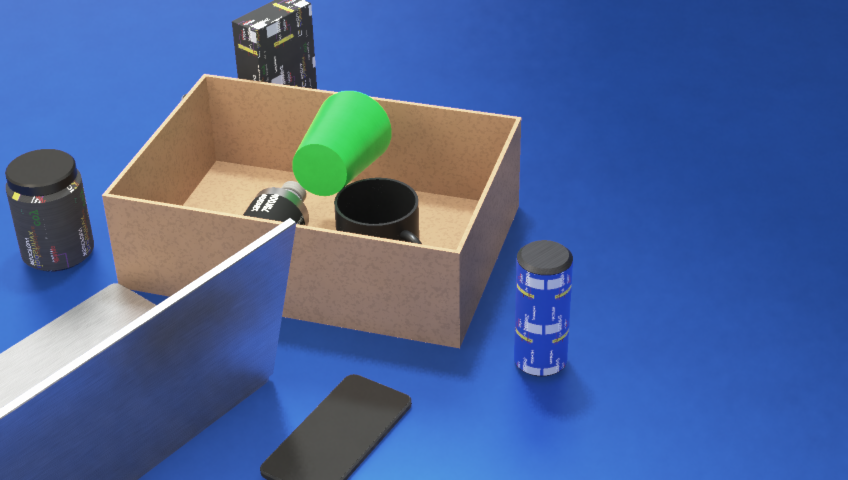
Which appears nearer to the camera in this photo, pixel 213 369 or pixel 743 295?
pixel 213 369

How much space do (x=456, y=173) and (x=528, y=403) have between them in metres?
0.356

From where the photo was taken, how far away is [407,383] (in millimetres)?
1378

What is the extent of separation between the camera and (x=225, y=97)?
5.392 feet

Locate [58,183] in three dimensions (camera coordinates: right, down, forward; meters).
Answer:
(-0.384, -0.059, 1.473)

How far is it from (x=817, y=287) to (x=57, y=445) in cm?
80.8

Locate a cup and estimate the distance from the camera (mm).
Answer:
[341,142], 1451 mm

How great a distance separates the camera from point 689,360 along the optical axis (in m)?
1.398

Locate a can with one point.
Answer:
(542,307)

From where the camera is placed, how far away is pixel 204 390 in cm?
128.0

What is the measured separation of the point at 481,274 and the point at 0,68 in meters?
0.815

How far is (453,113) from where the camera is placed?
1566 millimetres

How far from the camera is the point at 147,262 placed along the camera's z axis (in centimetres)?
147.5

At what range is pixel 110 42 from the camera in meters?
1.958

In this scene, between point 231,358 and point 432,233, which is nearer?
point 231,358

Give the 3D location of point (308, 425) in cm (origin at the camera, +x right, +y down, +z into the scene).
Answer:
(-10.9, 17.5, 132.0)

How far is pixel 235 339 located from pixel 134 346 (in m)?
0.152

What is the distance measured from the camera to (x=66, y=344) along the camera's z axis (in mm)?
1415

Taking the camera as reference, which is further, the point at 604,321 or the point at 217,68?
the point at 217,68
